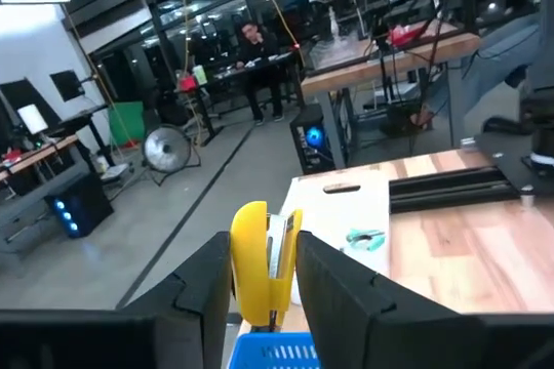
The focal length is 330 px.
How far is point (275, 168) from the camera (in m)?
2.994
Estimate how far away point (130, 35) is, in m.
5.003
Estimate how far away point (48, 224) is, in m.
3.405
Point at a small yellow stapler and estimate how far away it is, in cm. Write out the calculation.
Pixel: (264, 232)
Endpoints: (251, 324), (267, 214)
Size in pixels = sqrt((267 - 251)**2 + (324 - 214)**2) = 111 px
Real size ~ 3.4 cm
Distance = focal length * real size / size in pixels = 330 * 3.4 / 111 = 10.1 cm
